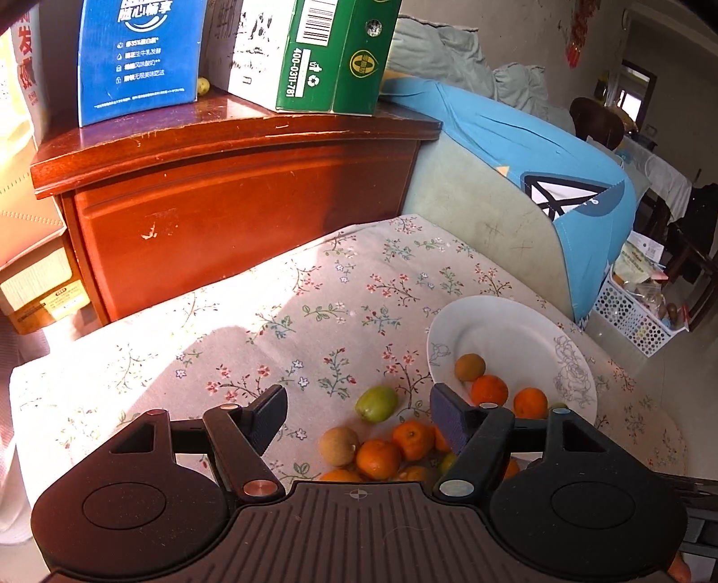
From this photo, how wide is the green fruit? Roughly 0.034 m.
How far does the camera sit from the green box? Roughly 0.239 m from the viewpoint.
Hey, which is nearer the camera, the white basket or the green fruit? That would be the green fruit.
what is distance of the red-brown wooden cabinet to the camera It's 0.293 m away.
distance from camera to the plate? Its depth is about 0.361 m.
